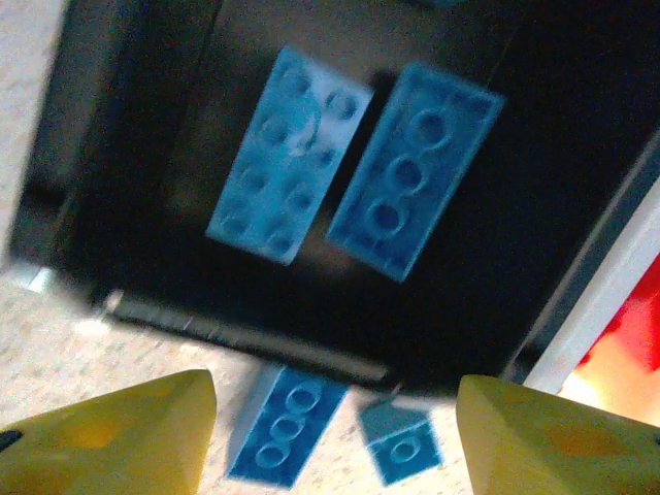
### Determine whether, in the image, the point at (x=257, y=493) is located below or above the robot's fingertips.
below

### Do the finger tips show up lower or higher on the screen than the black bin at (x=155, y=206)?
lower

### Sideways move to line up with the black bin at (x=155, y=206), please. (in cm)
left: 6.7 cm

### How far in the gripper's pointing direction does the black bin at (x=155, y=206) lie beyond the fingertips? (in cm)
7.0 cm

